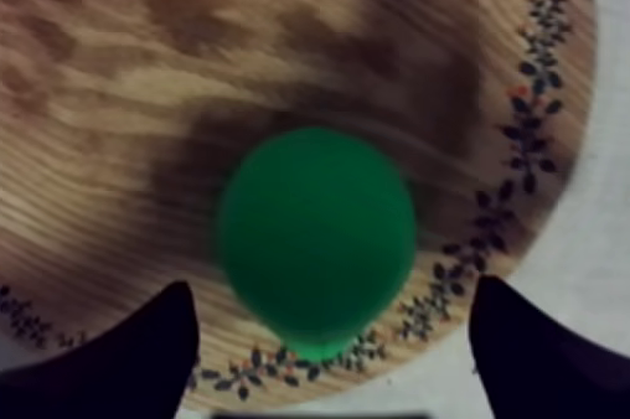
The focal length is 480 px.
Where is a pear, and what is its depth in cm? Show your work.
Location: (314, 237)
Edge pixels: (240, 162), (389, 302)
Size in pixels = √((389 - 240)² + (302 - 162)²) = 204 px
Actual size ≈ 5.8 cm
Depth = focal length × actual size / size in pixels = 480 × 5.8 / 204 = 13.6 cm
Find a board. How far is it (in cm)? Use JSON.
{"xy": [84, 102], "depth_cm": 15.3}
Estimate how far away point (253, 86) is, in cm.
15.9
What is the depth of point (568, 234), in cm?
19.1
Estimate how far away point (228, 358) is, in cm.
18.7
